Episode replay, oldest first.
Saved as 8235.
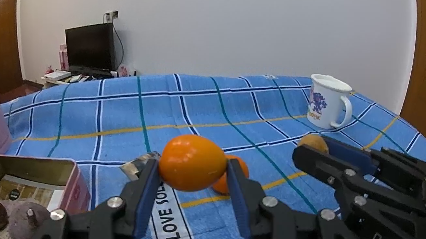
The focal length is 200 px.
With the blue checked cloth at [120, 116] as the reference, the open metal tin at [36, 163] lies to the left in the picture.
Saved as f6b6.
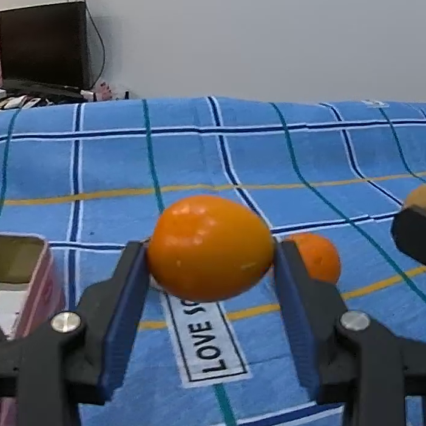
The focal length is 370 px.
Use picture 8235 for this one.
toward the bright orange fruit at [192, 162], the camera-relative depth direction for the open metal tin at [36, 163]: closer
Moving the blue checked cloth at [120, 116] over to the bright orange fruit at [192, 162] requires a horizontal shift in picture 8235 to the right.
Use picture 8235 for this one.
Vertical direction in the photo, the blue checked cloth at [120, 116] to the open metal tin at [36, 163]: down.
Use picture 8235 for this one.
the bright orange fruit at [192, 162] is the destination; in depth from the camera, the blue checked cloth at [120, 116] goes closer
